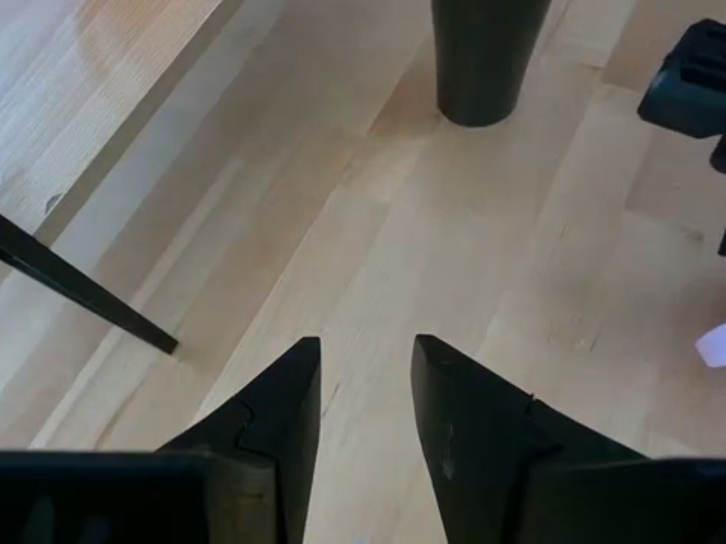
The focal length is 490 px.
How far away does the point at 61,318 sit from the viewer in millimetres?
354

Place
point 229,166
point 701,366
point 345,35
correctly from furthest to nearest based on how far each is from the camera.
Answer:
point 345,35 > point 229,166 > point 701,366

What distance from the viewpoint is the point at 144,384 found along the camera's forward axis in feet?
1.06

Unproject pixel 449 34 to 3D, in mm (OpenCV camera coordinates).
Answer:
(54, -149, 311)

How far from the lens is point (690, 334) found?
11.86 inches

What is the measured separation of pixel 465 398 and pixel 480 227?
0.28m

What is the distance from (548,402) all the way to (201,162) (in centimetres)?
31.5

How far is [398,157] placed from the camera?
1.247ft

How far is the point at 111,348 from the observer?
339 mm

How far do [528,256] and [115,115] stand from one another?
0.26 metres

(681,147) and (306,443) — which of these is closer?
(306,443)

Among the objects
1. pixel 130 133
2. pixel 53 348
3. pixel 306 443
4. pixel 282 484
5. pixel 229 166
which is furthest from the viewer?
pixel 229 166

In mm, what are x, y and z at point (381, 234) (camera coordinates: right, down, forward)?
(13, -26, 353)

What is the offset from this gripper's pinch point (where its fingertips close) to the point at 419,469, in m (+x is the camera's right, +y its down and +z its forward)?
(0.032, 0.094, 0.175)

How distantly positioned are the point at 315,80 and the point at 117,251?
0.22 m

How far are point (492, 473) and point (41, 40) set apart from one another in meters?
0.32

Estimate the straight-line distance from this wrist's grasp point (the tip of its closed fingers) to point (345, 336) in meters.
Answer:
0.22

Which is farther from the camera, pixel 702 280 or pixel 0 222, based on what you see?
pixel 702 280

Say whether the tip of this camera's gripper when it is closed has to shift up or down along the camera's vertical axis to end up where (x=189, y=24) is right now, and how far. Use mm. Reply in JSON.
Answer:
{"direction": "up", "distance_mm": 149}

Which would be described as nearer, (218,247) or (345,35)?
(218,247)

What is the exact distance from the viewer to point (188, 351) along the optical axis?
1.087 feet

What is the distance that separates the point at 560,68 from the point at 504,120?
0.07 metres

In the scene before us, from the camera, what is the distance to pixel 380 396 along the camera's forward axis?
305 millimetres

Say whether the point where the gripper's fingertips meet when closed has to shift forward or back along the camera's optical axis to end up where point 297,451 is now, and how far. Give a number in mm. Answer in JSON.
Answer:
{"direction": "back", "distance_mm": 38}

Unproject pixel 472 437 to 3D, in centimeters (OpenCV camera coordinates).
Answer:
(1.6, 2.4, 7.3)

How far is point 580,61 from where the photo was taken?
40.0 centimetres

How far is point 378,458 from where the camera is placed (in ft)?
0.95
